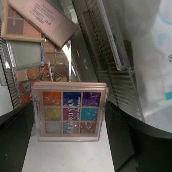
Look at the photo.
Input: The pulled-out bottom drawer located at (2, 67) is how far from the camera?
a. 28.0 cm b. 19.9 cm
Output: b
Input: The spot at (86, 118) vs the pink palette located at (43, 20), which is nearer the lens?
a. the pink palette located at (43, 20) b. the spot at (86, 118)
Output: b
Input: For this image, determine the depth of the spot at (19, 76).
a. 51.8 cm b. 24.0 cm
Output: b
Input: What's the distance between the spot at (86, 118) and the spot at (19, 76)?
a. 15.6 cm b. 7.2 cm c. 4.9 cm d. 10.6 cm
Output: a
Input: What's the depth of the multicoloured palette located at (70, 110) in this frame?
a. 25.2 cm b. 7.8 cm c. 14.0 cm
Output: c
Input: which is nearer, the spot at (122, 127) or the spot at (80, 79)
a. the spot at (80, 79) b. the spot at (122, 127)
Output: b
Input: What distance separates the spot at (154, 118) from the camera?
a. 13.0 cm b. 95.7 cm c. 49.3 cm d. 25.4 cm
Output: a
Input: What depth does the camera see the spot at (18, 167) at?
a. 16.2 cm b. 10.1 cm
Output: b
